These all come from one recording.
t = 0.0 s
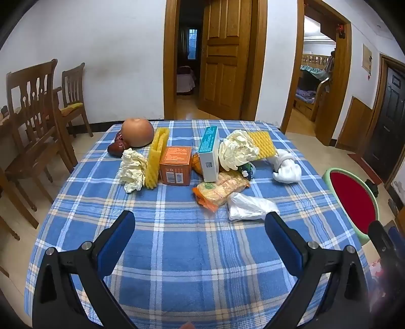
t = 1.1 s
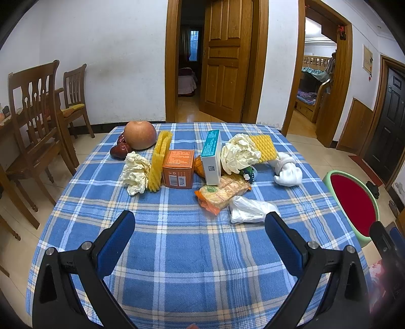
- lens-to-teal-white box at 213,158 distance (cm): 20.0
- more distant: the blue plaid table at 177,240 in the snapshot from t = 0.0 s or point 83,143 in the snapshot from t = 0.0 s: point 83,143 in the snapshot from t = 0.0 s
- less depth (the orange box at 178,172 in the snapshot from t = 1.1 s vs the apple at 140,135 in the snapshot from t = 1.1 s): orange box
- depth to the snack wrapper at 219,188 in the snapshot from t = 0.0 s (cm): 21.7
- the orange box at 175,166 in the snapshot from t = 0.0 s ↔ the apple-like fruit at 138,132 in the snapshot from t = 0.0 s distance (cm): 14.7
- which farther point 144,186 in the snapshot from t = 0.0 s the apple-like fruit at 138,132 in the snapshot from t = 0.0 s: apple-like fruit at 138,132 in the snapshot from t = 0.0 s
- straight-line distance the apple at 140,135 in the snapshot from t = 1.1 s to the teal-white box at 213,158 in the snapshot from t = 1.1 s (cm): 19.1
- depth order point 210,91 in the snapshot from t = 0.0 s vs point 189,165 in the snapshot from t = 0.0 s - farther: point 210,91 in the snapshot from t = 0.0 s
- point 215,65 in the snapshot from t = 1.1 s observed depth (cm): 175.3
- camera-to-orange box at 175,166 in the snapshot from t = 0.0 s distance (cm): 22.3
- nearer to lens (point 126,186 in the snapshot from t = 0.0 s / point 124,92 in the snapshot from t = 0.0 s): point 126,186 in the snapshot from t = 0.0 s
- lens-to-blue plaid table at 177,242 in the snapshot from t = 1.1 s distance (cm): 17.5
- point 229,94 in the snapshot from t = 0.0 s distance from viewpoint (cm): 177.9
